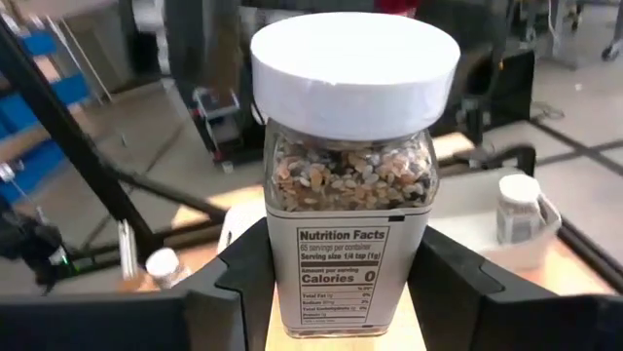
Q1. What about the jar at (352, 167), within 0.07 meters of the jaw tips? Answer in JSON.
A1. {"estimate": true}

